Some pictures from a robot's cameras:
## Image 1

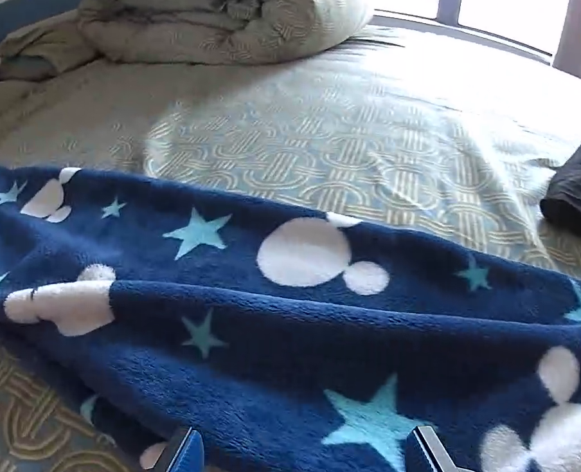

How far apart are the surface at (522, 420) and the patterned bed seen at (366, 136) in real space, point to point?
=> About 382 millimeters.
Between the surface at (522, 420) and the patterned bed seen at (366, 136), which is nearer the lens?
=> The surface at (522, 420) is nearer the lens.
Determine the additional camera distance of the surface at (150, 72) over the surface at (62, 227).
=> The surface at (150, 72) is 459 millimeters farther back.
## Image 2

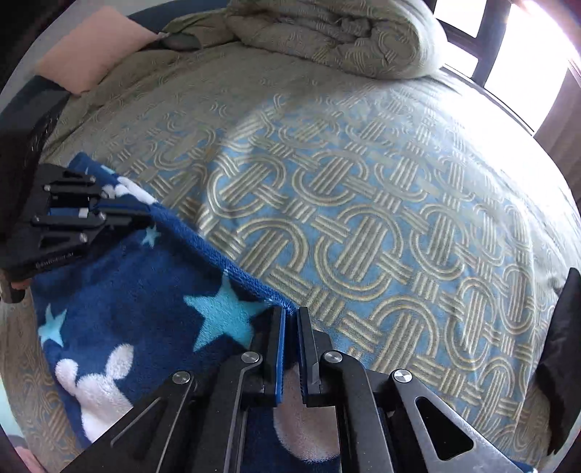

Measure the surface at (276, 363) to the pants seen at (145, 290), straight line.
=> Looks like 121 millimeters.
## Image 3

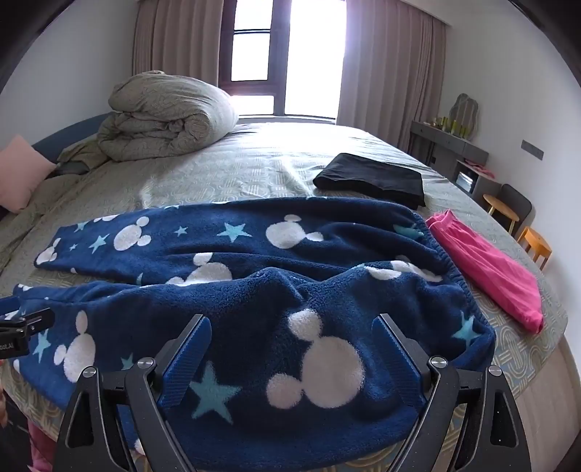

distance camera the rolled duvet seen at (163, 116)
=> Looks like 682 millimeters.
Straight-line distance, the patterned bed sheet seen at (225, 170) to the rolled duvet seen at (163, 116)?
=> ~466 millimeters
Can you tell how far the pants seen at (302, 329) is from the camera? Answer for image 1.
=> About 191 millimeters.
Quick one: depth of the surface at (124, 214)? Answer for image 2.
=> 148 millimeters.
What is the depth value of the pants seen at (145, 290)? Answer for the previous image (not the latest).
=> 141 millimeters, roughly.
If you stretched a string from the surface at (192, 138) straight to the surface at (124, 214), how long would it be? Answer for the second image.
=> I'd say 152 millimeters.
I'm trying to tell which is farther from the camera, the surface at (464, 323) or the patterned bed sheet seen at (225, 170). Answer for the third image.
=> It would be the patterned bed sheet seen at (225, 170).
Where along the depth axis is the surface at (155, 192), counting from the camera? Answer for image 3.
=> The camera is 515 millimeters from the surface at (155, 192).
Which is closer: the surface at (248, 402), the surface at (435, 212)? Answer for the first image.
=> The surface at (248, 402) is in front.
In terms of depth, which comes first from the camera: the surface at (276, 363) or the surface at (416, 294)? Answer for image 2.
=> Going with the surface at (276, 363).
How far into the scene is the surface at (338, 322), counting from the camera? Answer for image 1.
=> Estimated at 191 millimeters.
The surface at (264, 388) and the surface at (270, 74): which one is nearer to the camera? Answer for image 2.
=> The surface at (264, 388) is in front.
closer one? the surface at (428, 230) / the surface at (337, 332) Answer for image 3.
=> Closer: the surface at (337, 332)
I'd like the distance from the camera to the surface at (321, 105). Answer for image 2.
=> The surface at (321, 105) sits about 282 millimeters away.
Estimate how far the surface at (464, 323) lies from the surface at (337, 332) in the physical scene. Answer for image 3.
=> Somewhere around 157 millimeters.
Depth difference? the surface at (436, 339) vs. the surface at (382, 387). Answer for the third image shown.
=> The surface at (436, 339) sits 31 millimeters further back.
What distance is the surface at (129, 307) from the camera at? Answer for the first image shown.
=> 208 millimeters, roughly.
